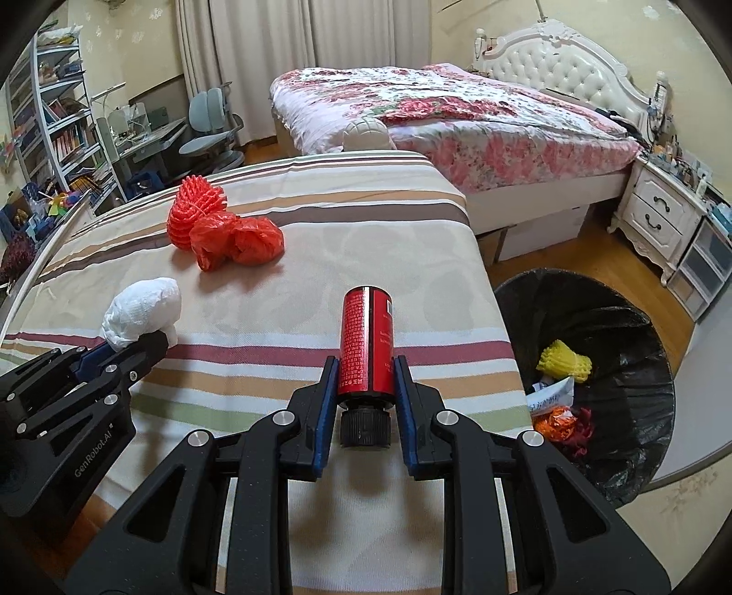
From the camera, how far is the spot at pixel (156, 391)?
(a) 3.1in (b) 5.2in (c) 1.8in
(b) 5.2in
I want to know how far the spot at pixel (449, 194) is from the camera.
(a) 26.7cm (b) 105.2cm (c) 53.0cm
(a) 26.7cm
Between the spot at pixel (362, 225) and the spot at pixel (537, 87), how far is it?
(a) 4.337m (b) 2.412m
(b) 2.412m
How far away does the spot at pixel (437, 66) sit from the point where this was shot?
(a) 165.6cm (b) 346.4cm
(a) 165.6cm
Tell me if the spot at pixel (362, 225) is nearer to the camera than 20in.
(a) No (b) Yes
(b) Yes
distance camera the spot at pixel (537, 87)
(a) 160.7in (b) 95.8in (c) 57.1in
(c) 57.1in
